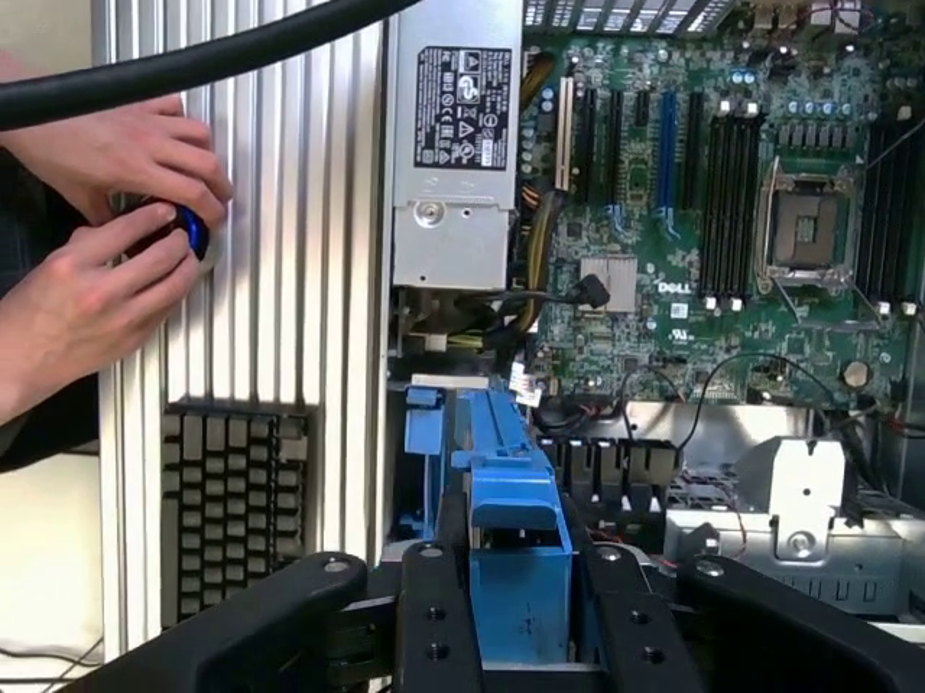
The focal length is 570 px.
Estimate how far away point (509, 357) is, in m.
0.418
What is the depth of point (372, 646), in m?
0.102
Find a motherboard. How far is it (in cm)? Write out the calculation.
Position in the image: (740, 172)
Edges: (721, 36), (721, 402)
Size in the image = 402 - 36 = 366 px
Real size ≈ 29.0 cm
Depth = focal length × real size / size in the image = 570 × 29.0 / 366 = 45.2 cm
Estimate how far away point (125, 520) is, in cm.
51.2
